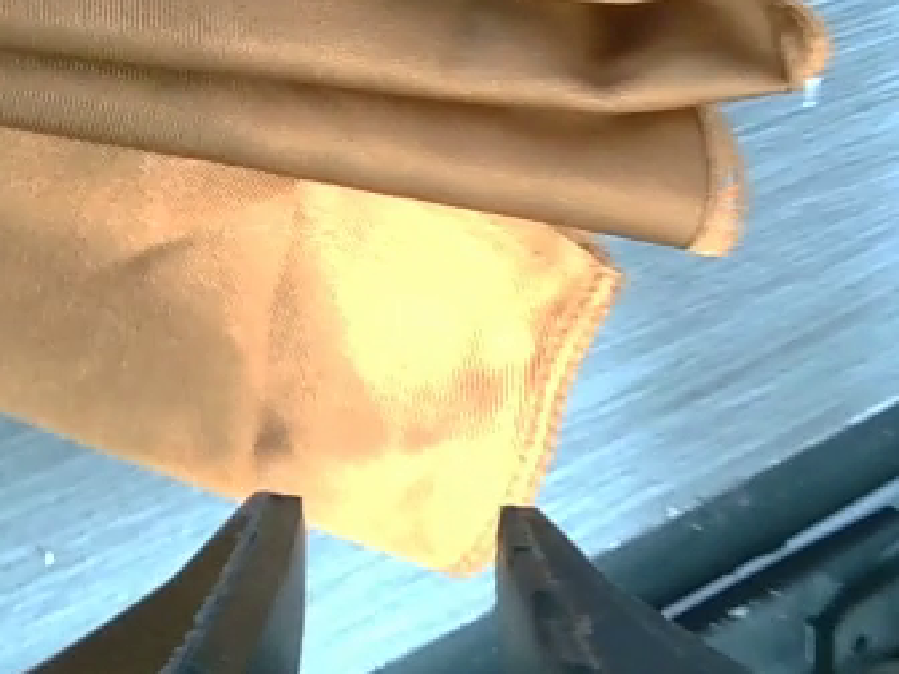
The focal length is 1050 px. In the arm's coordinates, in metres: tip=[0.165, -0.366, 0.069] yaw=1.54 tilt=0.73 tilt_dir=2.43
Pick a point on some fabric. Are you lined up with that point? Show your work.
Fabric: pixel (183, 102)
Where the gripper would land if lowered vertically: (277, 429)
Error right in the image ≈ -0.016 m
Error up in the image ≈ 0.056 m
Image right, in the arm's axes = (cos(yaw), sin(yaw)) = (cos(1.54), sin(1.54)) = (0.031, 1.000)
Image up, in the arm's axes = (-sin(yaw), cos(yaw)) = (-1.000, 0.031)
Move = error right * image right + error up * image up = -0.016 * (0.031, 1.000) + 0.056 * (-1.000, 0.031) = (-0.056, -0.014) m
Goal = tip + move = (0.165, -0.366) + (-0.056, -0.014) = (0.109, -0.380) m
Length of the move = sqrt((-0.056)^2 + (-0.014)^2) = 0.058 m
Lined up (within 0.02 m)? 0.058 >= 0.02, so no
